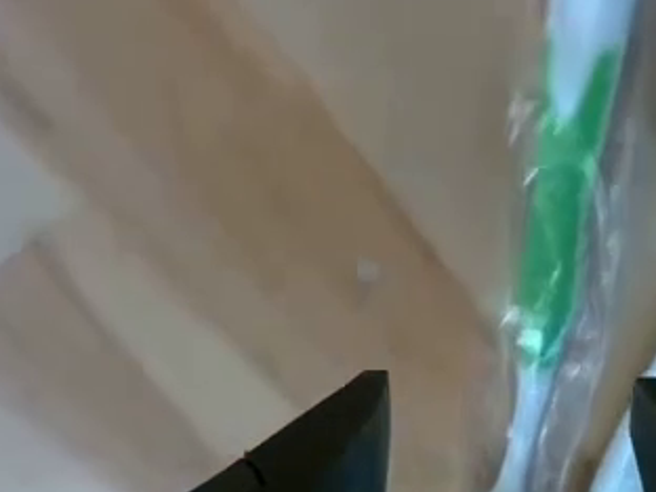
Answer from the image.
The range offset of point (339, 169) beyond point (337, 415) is 3.1 centimetres.
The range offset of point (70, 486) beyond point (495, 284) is 2.4 centimetres.
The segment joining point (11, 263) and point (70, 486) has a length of 5.1 centimetres.
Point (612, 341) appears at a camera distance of 12.9 centimetres.
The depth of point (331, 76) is 11.4 centimetres.
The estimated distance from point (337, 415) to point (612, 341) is 6.8 centimetres.
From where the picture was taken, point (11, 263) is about 13.1 centimetres away.
